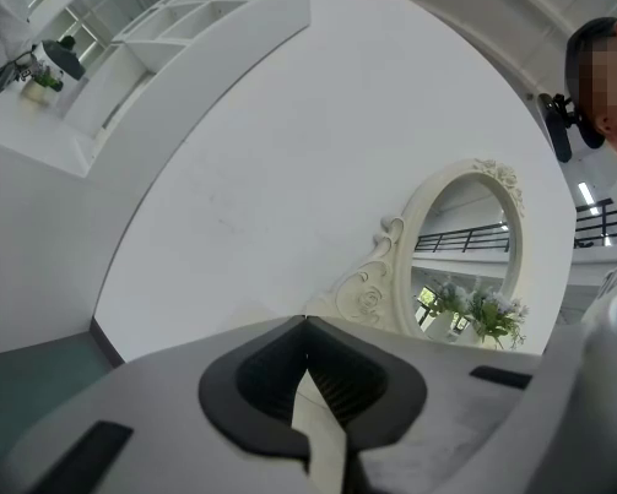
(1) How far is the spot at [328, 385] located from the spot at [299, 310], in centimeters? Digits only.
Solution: 44.6
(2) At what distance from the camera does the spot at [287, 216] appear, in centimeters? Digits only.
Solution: 53.7
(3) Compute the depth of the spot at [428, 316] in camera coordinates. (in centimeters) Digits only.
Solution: 55.9
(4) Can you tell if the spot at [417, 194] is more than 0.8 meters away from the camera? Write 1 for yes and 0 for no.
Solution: 0
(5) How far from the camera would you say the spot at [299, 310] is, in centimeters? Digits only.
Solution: 52.5
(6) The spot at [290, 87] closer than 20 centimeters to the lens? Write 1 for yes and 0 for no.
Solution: 0
